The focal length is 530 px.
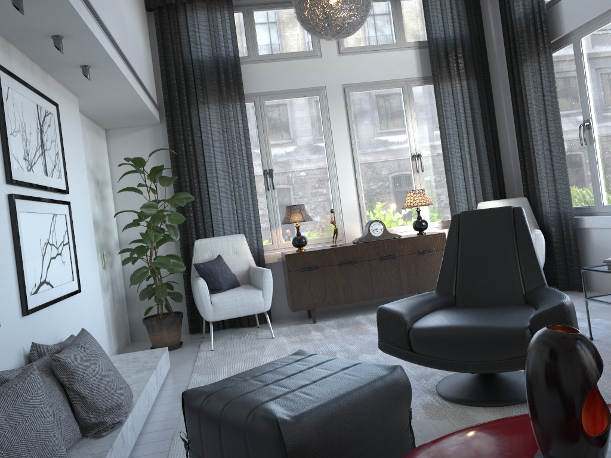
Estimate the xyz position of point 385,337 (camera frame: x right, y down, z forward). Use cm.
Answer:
(36, 59, 239)

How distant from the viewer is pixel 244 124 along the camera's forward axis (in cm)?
470

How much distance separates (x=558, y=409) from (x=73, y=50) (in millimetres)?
2637

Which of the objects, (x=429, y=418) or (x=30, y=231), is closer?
(x=429, y=418)

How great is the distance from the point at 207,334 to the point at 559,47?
150 inches

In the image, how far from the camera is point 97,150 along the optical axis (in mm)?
4337

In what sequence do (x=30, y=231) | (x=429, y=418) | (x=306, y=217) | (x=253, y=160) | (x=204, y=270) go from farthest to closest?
(x=253, y=160)
(x=306, y=217)
(x=204, y=270)
(x=30, y=231)
(x=429, y=418)

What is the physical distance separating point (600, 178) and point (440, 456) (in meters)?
3.56

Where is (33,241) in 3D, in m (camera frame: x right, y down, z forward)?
(-1.24, 0.15, 2.42)

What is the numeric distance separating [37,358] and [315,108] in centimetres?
338

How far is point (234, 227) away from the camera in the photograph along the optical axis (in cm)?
464

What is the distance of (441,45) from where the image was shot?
4963 mm

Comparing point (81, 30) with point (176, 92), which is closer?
point (81, 30)

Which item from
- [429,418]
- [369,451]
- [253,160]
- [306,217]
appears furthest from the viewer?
[253,160]

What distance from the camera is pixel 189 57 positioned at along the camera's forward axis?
467cm

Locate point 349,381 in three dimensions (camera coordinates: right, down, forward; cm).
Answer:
(14, 55, 167)

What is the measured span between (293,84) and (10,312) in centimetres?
337

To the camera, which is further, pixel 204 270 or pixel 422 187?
pixel 422 187

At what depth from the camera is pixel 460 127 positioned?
4.96 m

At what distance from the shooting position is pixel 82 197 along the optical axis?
336cm

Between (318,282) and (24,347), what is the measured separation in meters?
2.53

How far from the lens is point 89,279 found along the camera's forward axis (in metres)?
3.29

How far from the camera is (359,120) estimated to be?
16.4ft
